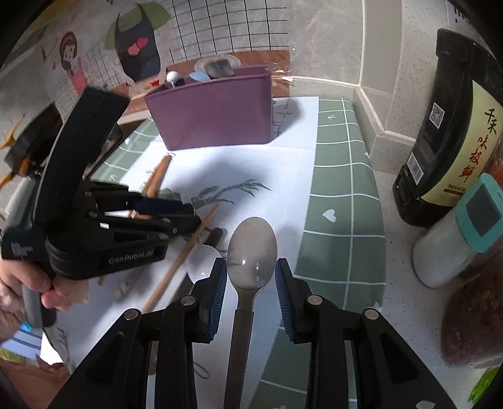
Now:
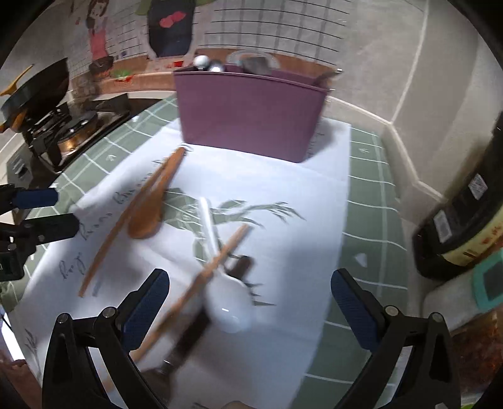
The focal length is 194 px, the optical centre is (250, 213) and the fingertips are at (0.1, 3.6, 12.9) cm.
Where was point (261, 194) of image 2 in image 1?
[232, 177]
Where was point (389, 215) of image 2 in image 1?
[356, 169]
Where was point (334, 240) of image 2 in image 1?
[302, 202]
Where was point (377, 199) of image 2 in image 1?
[345, 158]
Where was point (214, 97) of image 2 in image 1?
[180, 108]
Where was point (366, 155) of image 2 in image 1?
[334, 121]
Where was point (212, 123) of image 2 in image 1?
[187, 129]
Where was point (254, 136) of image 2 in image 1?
[222, 131]
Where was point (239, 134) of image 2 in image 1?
[209, 132]
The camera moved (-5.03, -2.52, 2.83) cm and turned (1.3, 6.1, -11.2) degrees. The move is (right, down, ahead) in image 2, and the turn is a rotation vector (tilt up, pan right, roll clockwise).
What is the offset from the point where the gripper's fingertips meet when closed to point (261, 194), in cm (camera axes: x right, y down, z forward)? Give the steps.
Match in image 1: (232, 177)
Lens distortion: small
With the camera's turn undone = (232, 177) rotated by (-1.3, -6.1, 11.2) degrees = (218, 176)
Shift in x = 218 - 261 = -43 px
Pixels from centre = 218 - 250 = -32 px
Depth = (focal length · move right - pixels from centre · move ahead) / shift = (194 · (-5.03) - (-32) · 2.83) / (-43) = (-975.82 - (-90.56)) / (-43) = -885.26 / (-43) = 20.6 cm
Right of the camera = (x - centre x) · depth / focal length = (261 - 250) · 20.6 / 194 = 1.2 cm
Down from the camera = (y - centre y) · depth / focal length = (194 - 213) · 20.6 / 194 = -2.0 cm
From the fingertips = (right, down, depth) - fingertips = (1.2, -2.0, 20.6) - (0.1, 3.6, 12.9) = (1.1, -5.6, 7.7) cm
Is that point where the fingertips would close? no
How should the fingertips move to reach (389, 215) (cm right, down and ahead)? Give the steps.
Match in image 1: (356, 169)
Lens distortion: too large to triangulate
Depth ≈ 18.4 cm
Right of the camera ≈ 16.2 cm
Down from the camera ≈ 0.1 cm
From the fingertips = (right, down, depth) - fingertips = (16.2, 0.1, 18.4) - (0.1, 3.6, 12.9) = (16.1, -3.5, 5.5) cm
Is that point where the fingertips would close? no
